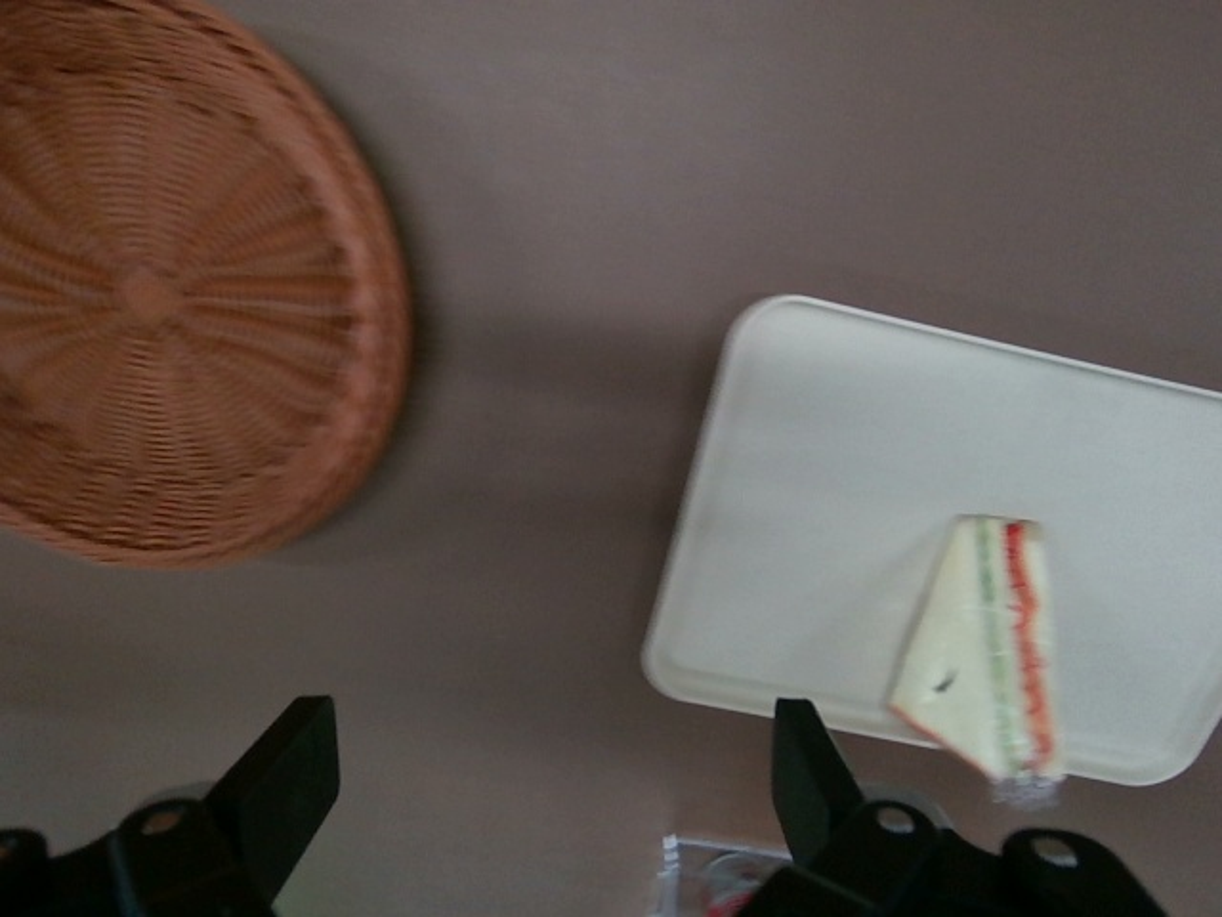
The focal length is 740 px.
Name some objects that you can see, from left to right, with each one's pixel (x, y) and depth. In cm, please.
brown wicker basket: [205, 323], 40.8 cm
clear plastic package: [697, 877], 53.1 cm
white tray: [841, 447], 42.9 cm

